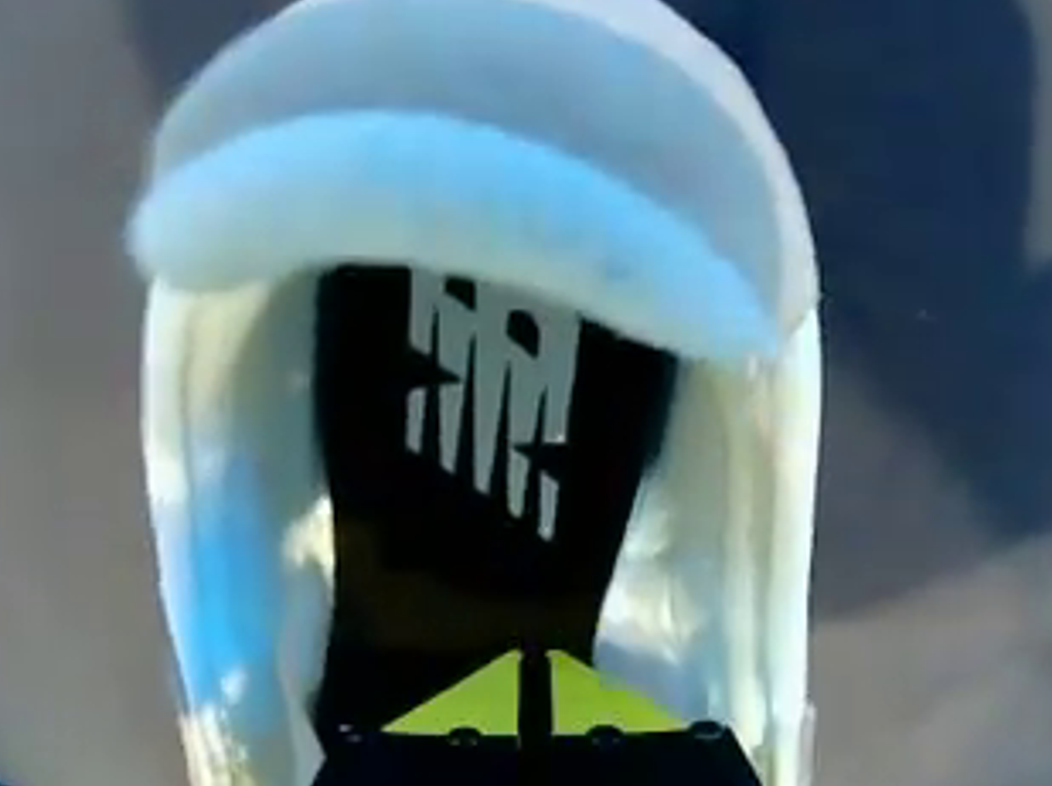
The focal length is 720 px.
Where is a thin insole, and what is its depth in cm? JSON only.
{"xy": [427, 535], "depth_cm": 13.0}
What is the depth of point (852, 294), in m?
0.159
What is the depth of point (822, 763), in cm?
21.7
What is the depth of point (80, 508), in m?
0.179
